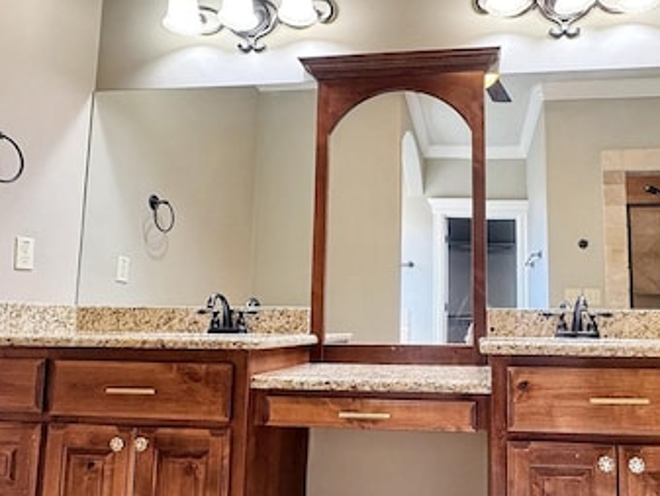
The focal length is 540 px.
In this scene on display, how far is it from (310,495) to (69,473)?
78cm

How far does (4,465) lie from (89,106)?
1.36 metres

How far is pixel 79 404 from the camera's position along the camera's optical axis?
1562 millimetres

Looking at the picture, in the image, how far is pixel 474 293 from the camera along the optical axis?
1.82 m

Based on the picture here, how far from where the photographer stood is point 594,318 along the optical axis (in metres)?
1.69

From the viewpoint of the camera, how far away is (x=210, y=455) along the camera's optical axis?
1436 mm

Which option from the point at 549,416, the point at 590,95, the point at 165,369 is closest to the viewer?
the point at 549,416

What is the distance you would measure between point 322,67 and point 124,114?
2.74ft

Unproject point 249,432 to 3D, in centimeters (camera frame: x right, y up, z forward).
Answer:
(-20, -49, 144)

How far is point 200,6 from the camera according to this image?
2.27 meters

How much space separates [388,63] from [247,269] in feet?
3.01

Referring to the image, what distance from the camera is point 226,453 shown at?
1.43 m

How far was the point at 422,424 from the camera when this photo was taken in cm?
136

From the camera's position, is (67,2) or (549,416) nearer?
(549,416)

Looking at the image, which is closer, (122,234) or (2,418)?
(2,418)

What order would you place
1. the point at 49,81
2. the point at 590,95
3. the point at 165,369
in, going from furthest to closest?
the point at 49,81, the point at 590,95, the point at 165,369

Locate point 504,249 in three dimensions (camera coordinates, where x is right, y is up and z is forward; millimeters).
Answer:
(623, -9, 1822)

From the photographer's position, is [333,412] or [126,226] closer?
[333,412]

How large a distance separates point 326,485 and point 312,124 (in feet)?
4.35

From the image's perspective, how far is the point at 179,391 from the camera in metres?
1.49

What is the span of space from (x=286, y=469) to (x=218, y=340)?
559mm

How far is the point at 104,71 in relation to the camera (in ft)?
7.79

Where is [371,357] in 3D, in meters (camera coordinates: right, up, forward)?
(0.16, -0.39, 1.89)
